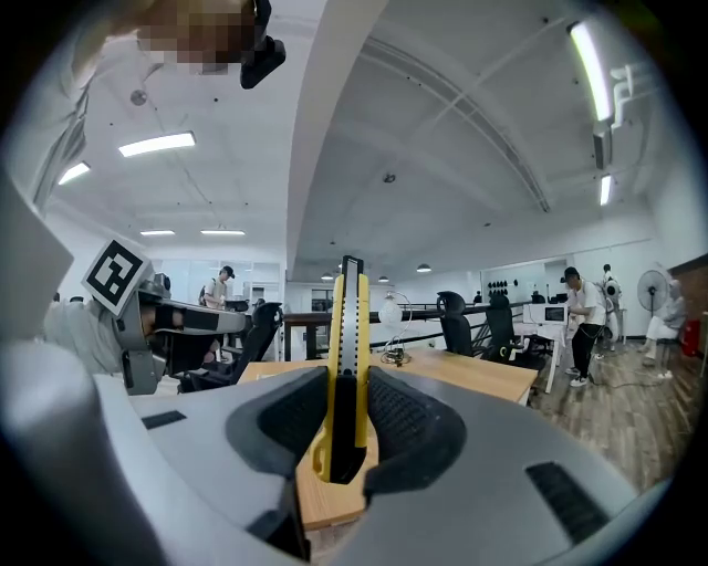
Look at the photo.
Seen from the camera, pixel (x=298, y=380) lies at a depth of 8 centimetres.
Seen from the camera, pixel (x=356, y=195) lies at a depth of 327 centimetres.
Seen from the camera, the knife at pixel (x=345, y=355) lies at a depth of 10 centimetres.
Seen from the camera, pixel (x=458, y=185) lies at a depth of 277 centimetres.
Seen from the camera, pixel (x=221, y=197) lies at a depth of 315 centimetres.
Seen from the camera, pixel (x=337, y=168) lies at a depth of 255 centimetres.
